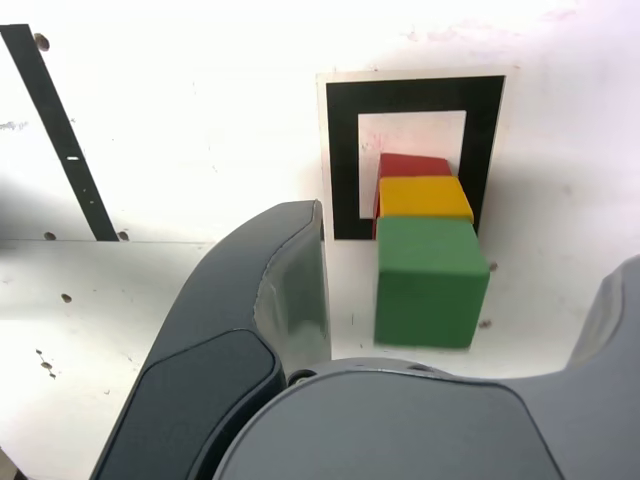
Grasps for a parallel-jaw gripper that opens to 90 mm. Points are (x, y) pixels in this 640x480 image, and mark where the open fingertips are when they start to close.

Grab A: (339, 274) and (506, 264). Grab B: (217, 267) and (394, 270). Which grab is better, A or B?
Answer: A

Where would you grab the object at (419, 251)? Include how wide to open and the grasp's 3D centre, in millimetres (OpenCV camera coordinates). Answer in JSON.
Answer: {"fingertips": [[350, 264], [491, 266]], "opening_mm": 62, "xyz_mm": [46, 11, 174]}

